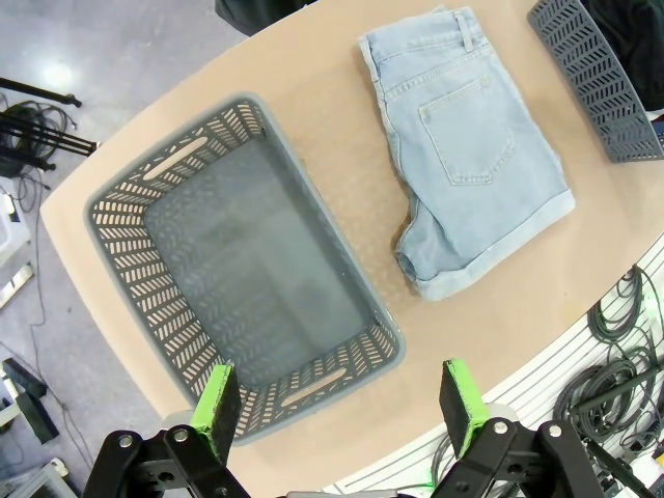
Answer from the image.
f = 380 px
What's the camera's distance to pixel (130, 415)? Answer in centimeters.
Depth: 139.5 cm.
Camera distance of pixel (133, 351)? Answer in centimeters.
Around 47.3 cm.
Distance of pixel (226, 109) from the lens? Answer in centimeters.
Somewhere near 33.6 cm.
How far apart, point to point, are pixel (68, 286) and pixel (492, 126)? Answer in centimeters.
Around 164.8 cm.
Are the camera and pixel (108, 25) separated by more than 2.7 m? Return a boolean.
False
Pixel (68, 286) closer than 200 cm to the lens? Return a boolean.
True
